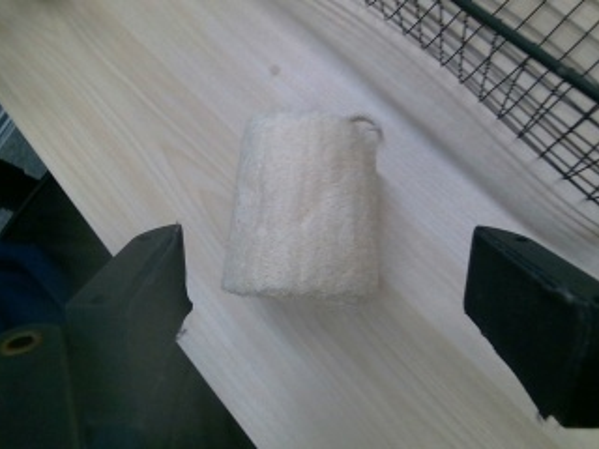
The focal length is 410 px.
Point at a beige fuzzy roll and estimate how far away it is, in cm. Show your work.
Pixel: (302, 249)
Opposite edges: (299, 300), (307, 113)
Size in the image = sqrt((307 - 299)^2 + (300 - 113)^2) = 187 px
True size ≈ 7.4 cm
Depth = focal length * true size / size in the image = 410 * 7.4 / 187 = 16.2 cm
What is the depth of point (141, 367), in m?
0.072
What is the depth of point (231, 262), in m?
0.166
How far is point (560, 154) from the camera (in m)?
0.182
